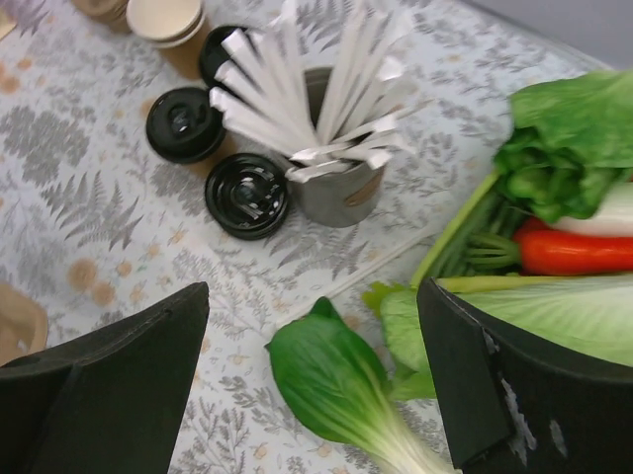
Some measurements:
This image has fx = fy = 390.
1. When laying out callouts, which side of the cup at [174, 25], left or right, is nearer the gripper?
right
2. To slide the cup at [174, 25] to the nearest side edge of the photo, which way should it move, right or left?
left
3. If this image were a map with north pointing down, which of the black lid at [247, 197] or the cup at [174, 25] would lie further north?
the black lid
